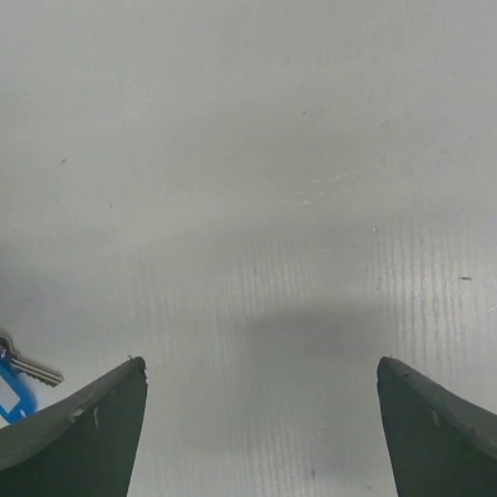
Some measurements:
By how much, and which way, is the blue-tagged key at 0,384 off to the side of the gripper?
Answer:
142 millimetres to the left.
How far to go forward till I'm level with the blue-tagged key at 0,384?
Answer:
~57 millimetres.
